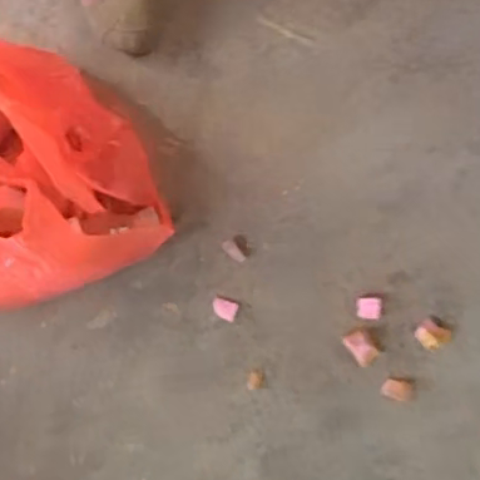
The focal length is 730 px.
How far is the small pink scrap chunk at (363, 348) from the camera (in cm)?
79.7
